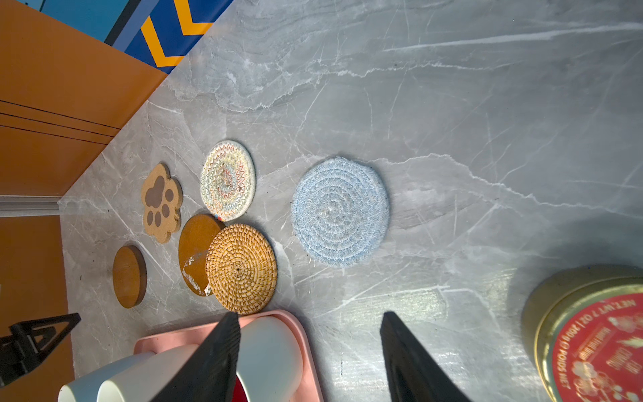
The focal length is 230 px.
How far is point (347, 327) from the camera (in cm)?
23.1
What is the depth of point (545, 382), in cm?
13.3
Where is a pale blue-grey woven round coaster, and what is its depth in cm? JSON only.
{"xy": [340, 198], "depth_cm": 23.2}
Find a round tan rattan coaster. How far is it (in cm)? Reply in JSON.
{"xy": [239, 260], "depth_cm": 28.8}
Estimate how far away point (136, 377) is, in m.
0.257
